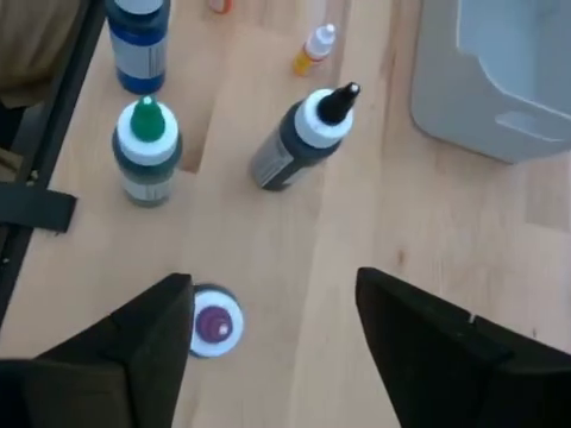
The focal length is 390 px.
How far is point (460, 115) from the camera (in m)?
0.285
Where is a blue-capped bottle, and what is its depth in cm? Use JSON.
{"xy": [144, 73], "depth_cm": 24.5}
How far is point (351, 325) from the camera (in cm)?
28.0
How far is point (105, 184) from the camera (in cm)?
25.8
